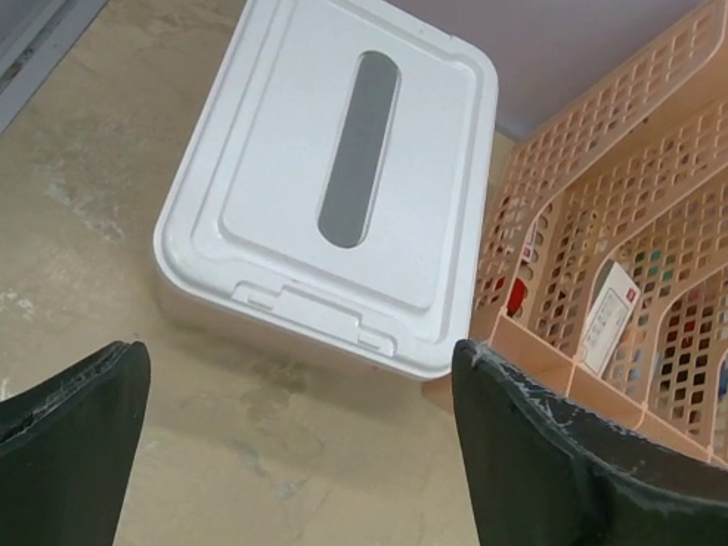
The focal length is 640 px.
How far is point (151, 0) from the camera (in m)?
0.607
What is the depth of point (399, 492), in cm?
52.8
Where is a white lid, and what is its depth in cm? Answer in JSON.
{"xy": [328, 251], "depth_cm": 40.4}
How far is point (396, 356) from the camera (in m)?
0.399
